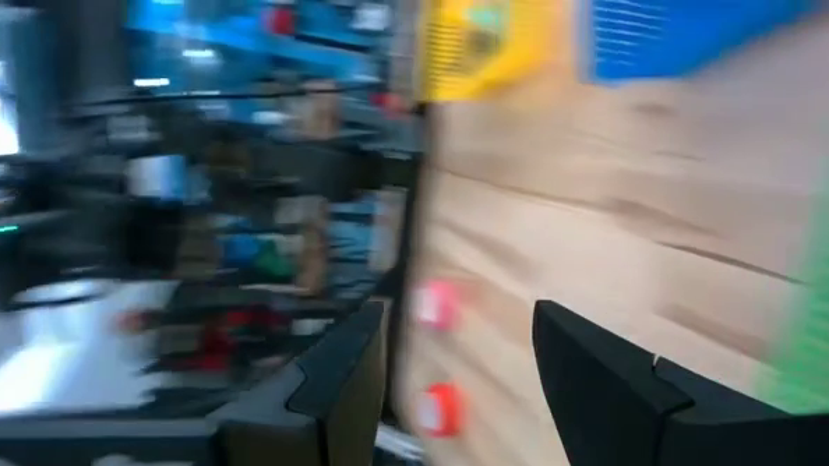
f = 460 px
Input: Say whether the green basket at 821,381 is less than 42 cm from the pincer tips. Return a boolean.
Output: true
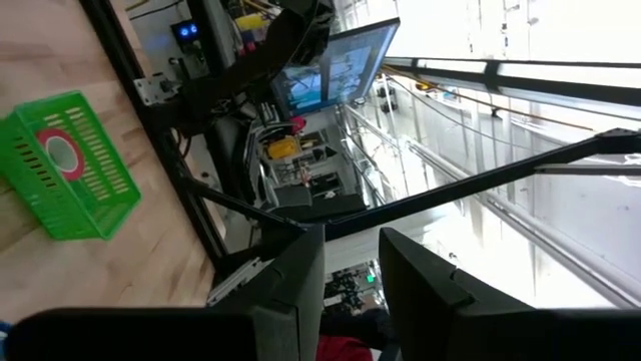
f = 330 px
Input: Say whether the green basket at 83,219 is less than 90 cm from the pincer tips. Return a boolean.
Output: true
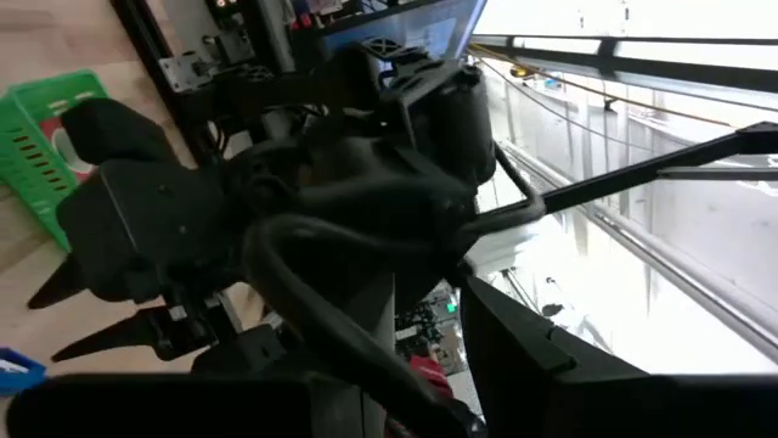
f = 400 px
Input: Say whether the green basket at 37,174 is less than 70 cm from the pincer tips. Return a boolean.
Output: true
